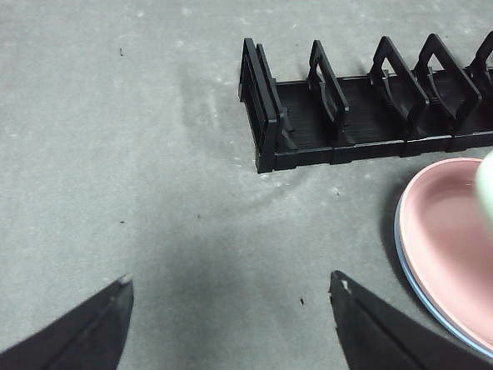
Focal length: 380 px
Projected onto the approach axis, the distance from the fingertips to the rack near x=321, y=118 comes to 33.6 cm.
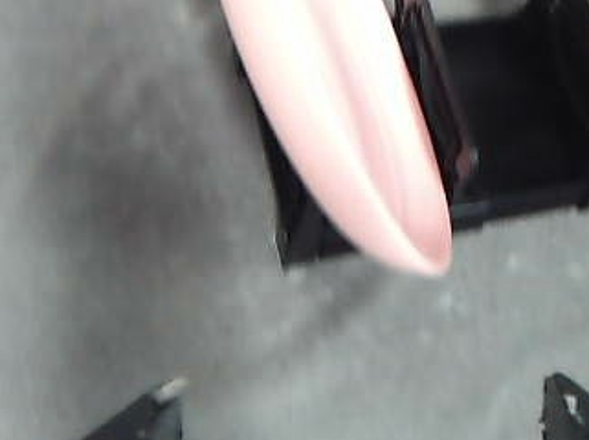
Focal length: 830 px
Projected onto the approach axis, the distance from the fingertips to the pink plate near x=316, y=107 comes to 14.7 cm.
